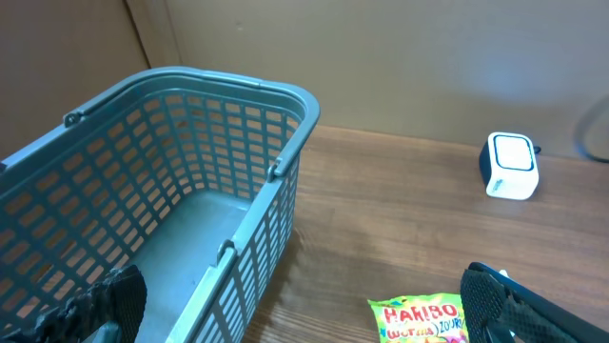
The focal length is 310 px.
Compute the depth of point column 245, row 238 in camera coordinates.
approximately 10.2 inches
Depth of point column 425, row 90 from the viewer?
approximately 28.1 inches
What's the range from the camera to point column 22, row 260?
approximately 13.6 inches
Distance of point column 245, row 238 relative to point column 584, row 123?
approximately 31.4 inches
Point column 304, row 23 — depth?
approximately 26.8 inches
